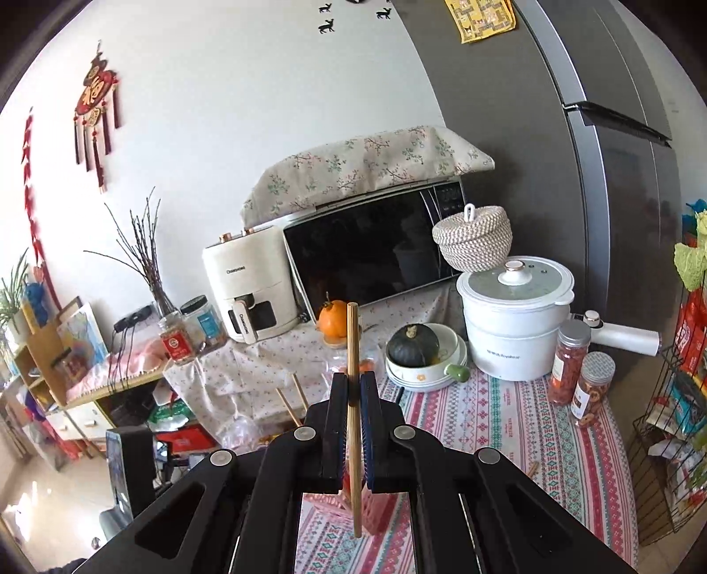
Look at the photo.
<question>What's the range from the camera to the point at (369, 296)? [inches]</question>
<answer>The camera is 26.6 inches from the point at (369, 296).</answer>
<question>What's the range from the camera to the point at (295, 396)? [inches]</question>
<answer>The camera is 29.6 inches from the point at (295, 396).</answer>
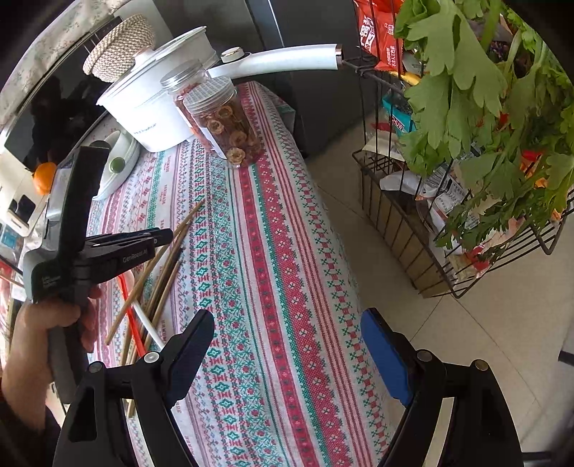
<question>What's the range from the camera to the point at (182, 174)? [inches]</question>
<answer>The camera is 12.0 inches from the point at (182, 174).</answer>
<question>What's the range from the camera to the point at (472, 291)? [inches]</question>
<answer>The camera is 16.3 inches from the point at (472, 291).</answer>
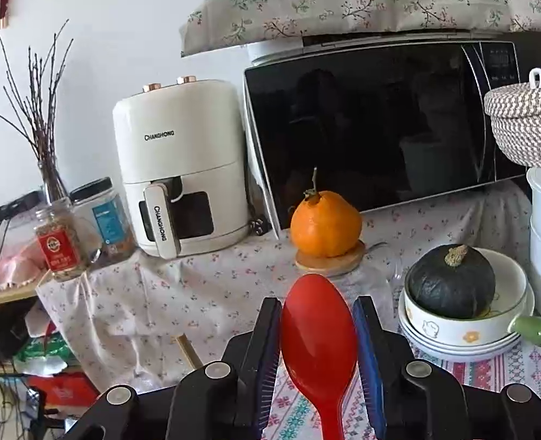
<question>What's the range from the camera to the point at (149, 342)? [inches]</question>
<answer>The camera is 23.0 inches from the point at (149, 342).</answer>
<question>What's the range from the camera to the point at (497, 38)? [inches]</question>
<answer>The camera is 15.5 inches from the point at (497, 38).</answer>
